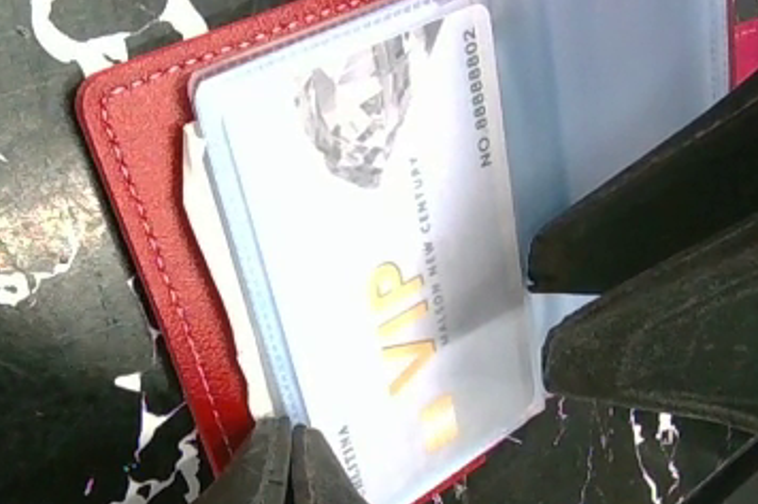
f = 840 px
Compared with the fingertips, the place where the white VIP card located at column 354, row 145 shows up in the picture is higher.
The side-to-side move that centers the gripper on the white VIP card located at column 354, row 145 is 1 cm to the right.
